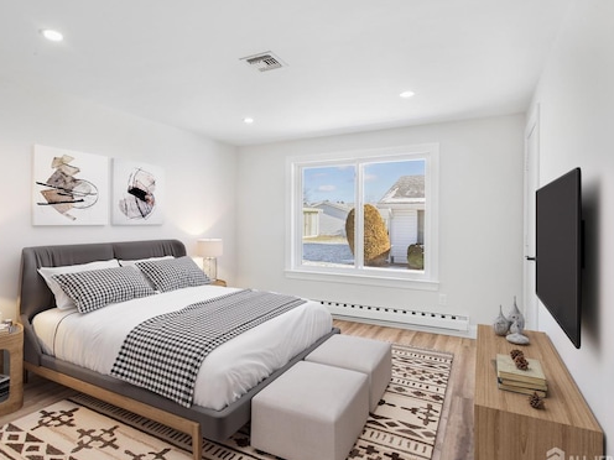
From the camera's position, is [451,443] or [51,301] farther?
[51,301]

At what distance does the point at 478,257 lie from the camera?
13.6ft

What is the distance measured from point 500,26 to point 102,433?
340cm

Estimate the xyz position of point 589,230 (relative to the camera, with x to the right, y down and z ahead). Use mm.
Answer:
(1167, 1, 1615)

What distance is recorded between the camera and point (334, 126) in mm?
4372

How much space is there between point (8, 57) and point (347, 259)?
13.1 ft

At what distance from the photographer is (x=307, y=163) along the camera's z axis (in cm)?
506

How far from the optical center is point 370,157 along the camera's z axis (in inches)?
184

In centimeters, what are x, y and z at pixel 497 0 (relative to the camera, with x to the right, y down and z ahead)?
(97, -118, 194)

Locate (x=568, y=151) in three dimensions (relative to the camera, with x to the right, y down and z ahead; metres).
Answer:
(1.34, -0.41, 1.99)

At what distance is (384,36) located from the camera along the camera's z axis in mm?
2272

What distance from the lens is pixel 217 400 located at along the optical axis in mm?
1933

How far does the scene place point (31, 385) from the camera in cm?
275

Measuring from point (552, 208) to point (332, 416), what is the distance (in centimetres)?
151

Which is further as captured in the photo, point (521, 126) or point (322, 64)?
point (521, 126)

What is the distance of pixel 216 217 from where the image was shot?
506 cm

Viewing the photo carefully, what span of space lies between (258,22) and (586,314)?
2.18 m

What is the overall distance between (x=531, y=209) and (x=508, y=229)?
25.3 inches

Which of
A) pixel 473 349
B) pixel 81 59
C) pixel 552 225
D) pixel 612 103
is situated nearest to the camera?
pixel 612 103

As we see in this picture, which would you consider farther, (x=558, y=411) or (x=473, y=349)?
(x=473, y=349)

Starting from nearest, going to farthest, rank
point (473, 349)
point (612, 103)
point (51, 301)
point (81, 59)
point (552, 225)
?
point (612, 103)
point (552, 225)
point (81, 59)
point (51, 301)
point (473, 349)

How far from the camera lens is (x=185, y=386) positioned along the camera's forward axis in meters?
1.98

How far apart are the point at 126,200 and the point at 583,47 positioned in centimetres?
378
